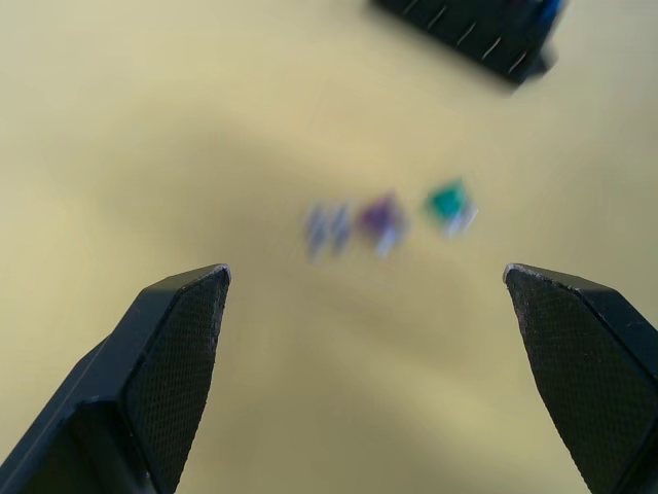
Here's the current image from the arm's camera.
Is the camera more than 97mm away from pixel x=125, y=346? no
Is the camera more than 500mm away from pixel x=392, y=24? no
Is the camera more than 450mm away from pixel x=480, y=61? no
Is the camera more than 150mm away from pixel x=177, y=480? no
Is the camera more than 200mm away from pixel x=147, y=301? no
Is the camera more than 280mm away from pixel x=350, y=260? no
